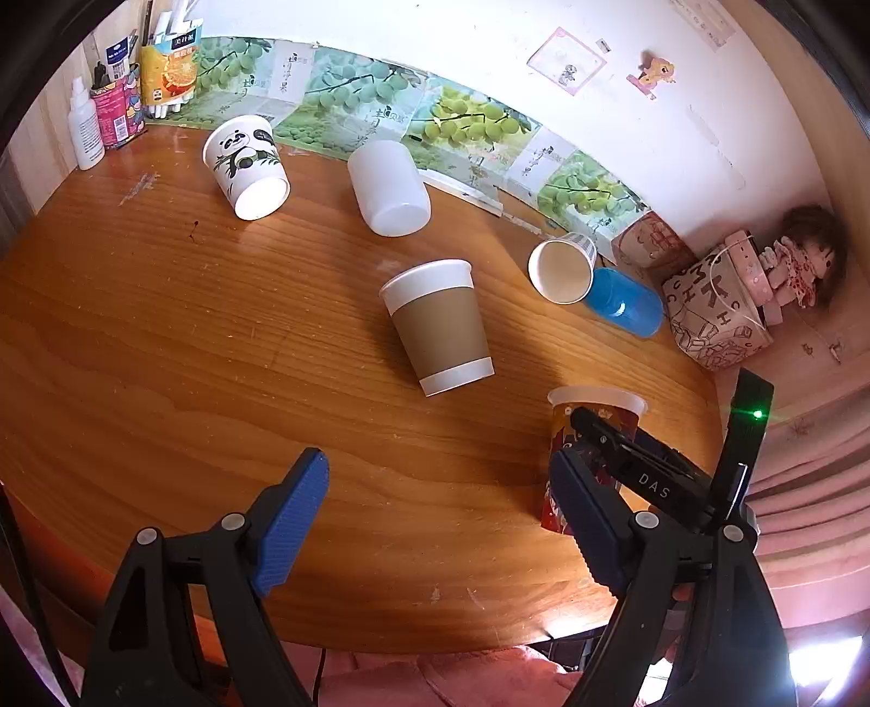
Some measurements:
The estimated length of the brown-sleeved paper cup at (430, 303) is 84 millimeters.
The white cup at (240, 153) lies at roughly 201 millimeters from the camera.
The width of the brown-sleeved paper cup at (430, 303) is 58 millimeters.
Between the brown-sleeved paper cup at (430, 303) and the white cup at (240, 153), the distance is 208 millimeters.
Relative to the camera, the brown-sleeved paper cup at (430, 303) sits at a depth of 217 millimeters.
